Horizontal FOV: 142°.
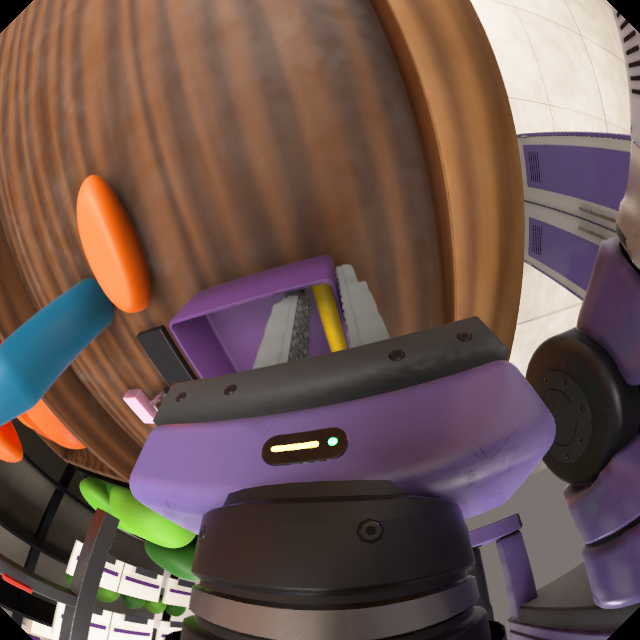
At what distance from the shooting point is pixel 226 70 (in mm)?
111

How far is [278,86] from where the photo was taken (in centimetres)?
12.1

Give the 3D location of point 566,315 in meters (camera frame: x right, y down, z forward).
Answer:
(1.621, -0.030, 1.153)

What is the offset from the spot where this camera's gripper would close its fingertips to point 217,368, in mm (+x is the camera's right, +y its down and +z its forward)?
(-91, 66, 25)

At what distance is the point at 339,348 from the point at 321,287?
0.178 feet

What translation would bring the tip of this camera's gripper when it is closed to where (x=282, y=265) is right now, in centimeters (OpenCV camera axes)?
(-3.0, -1.7, 0.6)

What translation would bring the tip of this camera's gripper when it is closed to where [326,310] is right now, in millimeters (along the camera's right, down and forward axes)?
(2, 17, 3)

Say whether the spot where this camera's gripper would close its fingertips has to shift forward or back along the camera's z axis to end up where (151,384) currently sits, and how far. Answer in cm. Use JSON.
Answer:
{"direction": "forward", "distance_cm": 8.2}

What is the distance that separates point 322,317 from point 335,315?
0.010 meters

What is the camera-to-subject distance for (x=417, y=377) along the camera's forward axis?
0.059 meters

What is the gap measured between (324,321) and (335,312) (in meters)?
0.011

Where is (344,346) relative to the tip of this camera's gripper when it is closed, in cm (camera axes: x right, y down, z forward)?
(1.7, 4.5, 2.0)

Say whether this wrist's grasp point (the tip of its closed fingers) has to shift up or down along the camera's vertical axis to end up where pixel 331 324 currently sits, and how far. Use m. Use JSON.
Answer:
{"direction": "down", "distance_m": 0.027}

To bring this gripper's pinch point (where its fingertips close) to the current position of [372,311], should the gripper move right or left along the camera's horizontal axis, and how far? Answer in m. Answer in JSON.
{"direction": "right", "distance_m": 0.021}

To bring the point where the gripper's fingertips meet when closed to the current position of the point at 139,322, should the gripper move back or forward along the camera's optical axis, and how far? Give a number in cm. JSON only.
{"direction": "forward", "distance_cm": 3.5}

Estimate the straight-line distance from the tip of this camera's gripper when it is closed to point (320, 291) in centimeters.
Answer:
0.7

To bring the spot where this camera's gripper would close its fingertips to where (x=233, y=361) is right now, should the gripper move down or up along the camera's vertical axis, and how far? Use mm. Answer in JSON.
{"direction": "down", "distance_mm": 63}

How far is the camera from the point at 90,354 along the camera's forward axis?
9.78 inches

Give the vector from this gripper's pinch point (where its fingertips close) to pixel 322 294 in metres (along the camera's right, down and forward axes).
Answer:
(-0.001, 0.006, -0.004)

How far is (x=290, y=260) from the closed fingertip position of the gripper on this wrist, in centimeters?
3.2
